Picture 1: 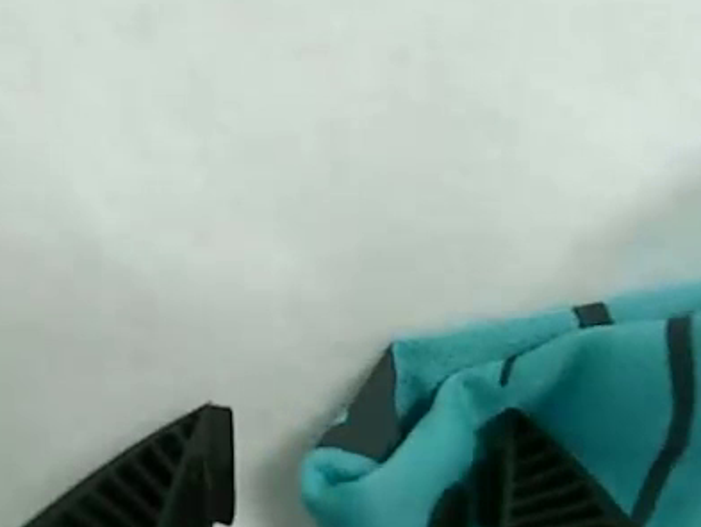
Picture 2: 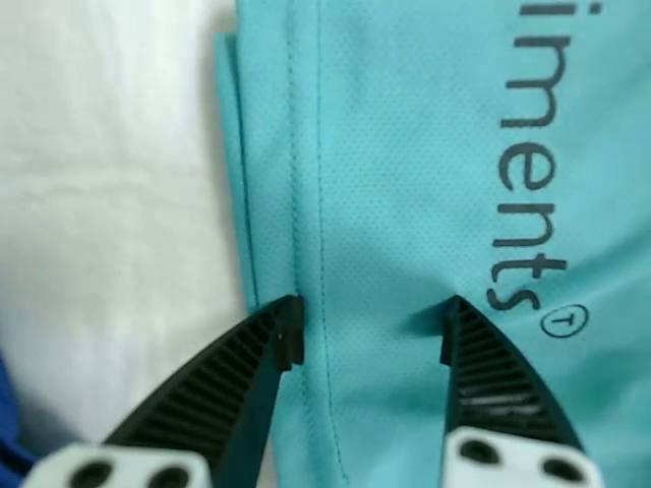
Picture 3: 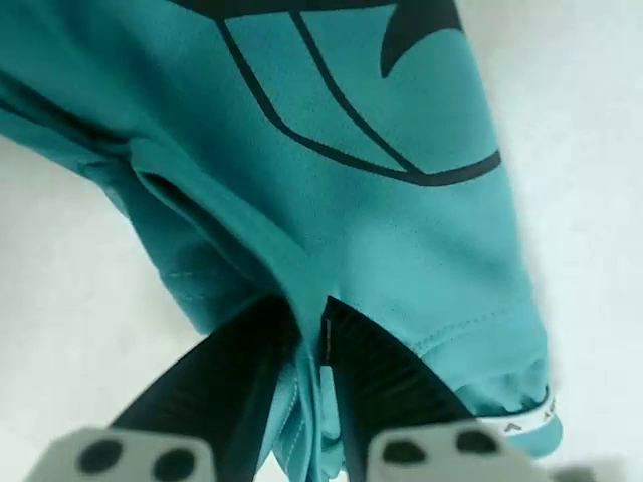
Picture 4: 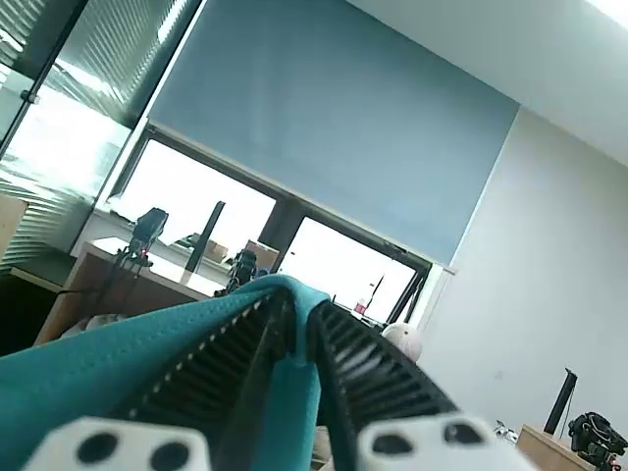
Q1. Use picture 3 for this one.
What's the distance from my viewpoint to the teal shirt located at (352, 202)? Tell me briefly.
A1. 5.5 inches or so.

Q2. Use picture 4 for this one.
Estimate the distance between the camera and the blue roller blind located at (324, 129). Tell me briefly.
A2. 96.0 inches.

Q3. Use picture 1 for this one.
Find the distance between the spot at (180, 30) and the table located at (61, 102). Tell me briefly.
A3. It's about 0.8 inches.

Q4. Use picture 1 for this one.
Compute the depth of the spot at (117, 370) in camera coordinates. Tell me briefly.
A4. I'd estimate 4.8 inches.

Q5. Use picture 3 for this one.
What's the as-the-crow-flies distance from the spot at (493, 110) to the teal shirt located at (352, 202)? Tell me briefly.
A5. It's about 2.0 inches.

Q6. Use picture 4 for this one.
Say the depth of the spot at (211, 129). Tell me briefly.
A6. Depth: 92.7 inches.

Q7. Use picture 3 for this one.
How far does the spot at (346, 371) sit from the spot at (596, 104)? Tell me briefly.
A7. That's roughly 4.3 inches.

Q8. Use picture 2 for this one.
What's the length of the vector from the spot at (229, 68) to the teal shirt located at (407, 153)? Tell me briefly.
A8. Looks like 2.0 inches.

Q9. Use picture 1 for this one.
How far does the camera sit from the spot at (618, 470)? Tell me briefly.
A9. About 4.8 inches.

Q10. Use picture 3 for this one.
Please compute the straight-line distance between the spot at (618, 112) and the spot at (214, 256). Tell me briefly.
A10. ~5.2 inches

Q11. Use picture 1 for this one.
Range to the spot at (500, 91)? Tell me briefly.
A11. About 4.6 inches from the camera.

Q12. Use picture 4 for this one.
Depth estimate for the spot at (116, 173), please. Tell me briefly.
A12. Looks like 91.0 inches.

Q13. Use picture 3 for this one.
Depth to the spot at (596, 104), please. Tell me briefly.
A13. The depth is 5.4 inches.

